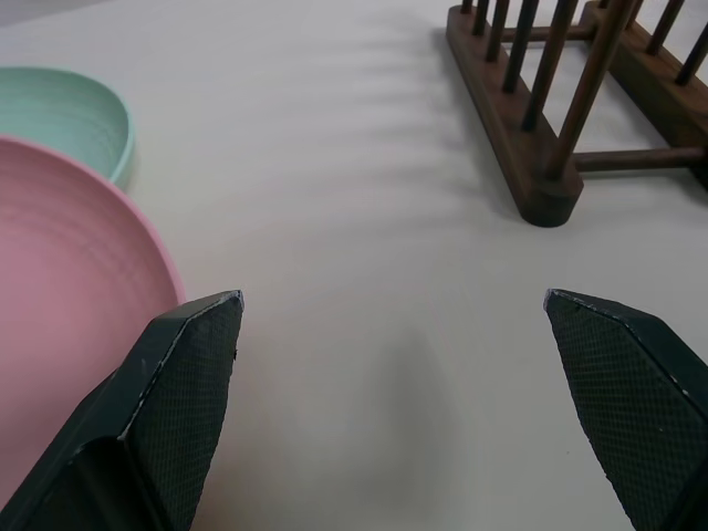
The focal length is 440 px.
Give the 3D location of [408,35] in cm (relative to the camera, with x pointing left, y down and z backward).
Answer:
(-3.9, -16.8, -31.2)

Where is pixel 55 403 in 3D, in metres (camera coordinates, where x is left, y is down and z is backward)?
(0.095, 0.043, -0.136)

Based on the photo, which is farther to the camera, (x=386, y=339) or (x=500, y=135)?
(x=500, y=135)

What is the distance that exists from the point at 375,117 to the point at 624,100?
15.0cm

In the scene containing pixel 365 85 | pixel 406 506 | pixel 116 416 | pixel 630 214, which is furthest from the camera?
pixel 365 85

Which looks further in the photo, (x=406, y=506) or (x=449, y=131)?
(x=449, y=131)

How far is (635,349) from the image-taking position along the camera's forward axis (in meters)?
0.071

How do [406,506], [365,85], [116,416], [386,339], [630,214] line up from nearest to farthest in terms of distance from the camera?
[116,416]
[406,506]
[386,339]
[630,214]
[365,85]

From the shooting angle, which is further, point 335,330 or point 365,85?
point 365,85

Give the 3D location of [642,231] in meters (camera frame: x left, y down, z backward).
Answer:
(-0.123, -0.016, -0.185)

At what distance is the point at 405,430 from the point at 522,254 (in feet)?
0.291

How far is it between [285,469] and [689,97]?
266 mm

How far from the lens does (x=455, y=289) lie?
6.59 inches

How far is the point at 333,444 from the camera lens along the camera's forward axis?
0.428ft

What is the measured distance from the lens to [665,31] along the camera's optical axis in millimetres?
254

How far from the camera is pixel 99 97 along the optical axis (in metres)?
0.236

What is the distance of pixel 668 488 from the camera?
6.3 cm

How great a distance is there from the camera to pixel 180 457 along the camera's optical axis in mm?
68

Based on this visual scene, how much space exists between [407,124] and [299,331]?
0.141 meters

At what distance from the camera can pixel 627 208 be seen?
0.195 m

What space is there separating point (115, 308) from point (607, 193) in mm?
213

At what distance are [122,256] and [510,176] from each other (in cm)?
16.7

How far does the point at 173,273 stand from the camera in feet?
0.406
